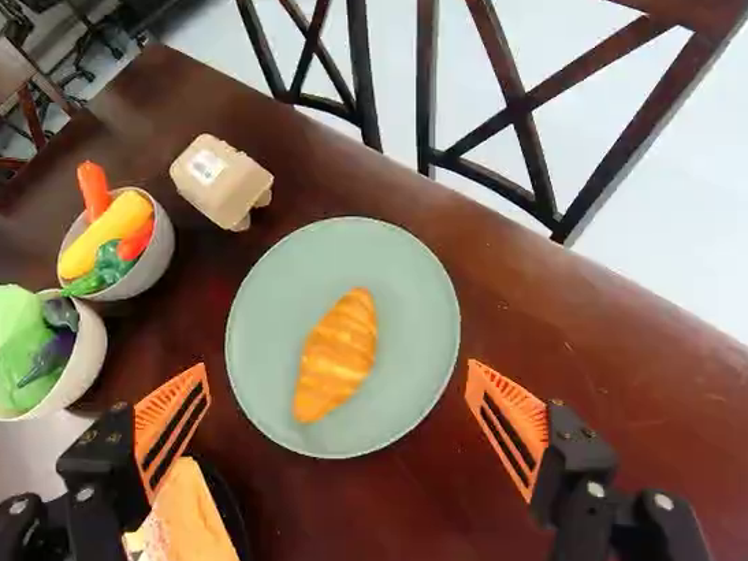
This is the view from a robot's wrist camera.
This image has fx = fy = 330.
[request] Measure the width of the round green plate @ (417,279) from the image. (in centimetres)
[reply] The round green plate @ (417,279): about 25.7 cm.
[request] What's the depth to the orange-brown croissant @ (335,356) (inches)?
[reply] Looks like 11.9 in.
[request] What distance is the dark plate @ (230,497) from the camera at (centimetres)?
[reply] The dark plate @ (230,497) sits about 31.3 cm away.
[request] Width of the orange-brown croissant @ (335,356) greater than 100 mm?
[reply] no
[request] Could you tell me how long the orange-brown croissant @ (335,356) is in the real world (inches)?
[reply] I'd say 5.0 in.
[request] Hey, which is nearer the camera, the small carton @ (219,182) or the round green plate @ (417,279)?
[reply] The round green plate is nearer the lens.
